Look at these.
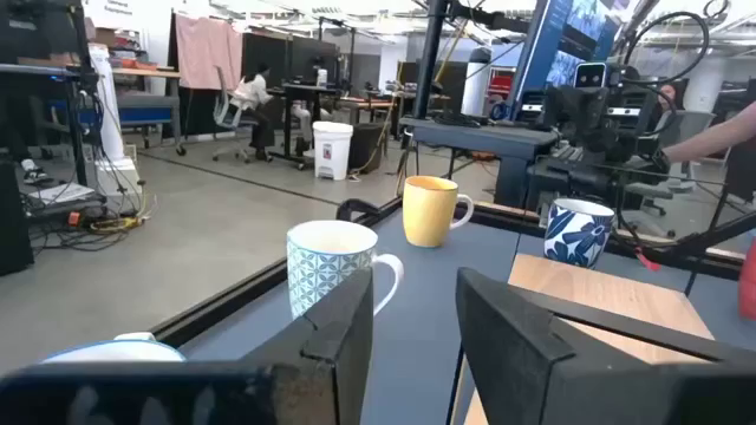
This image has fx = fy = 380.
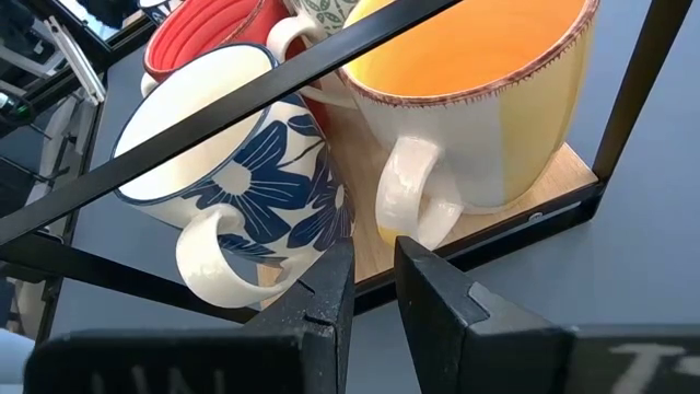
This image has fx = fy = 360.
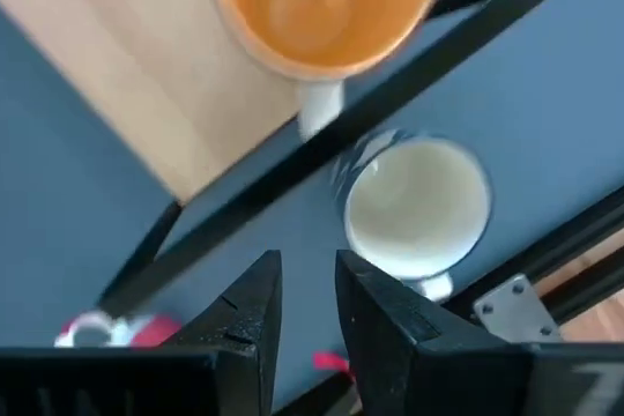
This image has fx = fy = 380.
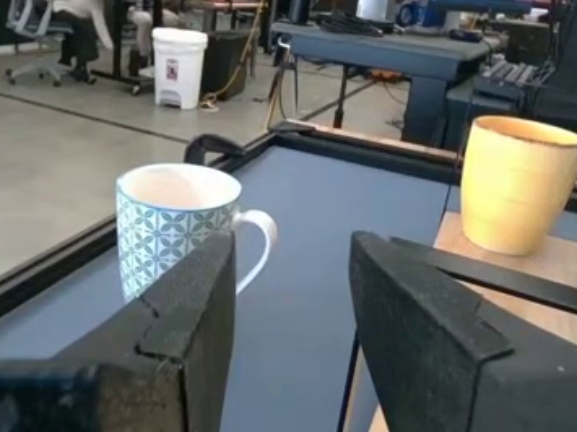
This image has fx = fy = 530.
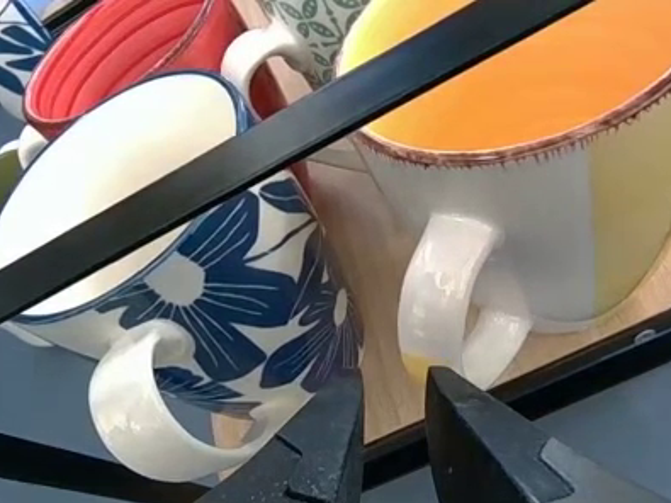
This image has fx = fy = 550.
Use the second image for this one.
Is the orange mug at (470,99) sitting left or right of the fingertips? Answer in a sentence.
That's right.

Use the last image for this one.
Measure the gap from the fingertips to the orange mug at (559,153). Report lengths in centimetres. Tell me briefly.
Estimated at 6.8 cm.

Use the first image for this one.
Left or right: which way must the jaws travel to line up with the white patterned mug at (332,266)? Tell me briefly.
Looks like left.

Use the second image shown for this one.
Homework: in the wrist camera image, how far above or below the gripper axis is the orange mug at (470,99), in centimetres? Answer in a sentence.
Shift 4.4 cm up to line up.

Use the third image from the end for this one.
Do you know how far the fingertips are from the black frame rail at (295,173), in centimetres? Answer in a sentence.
Distance is 21.5 cm.

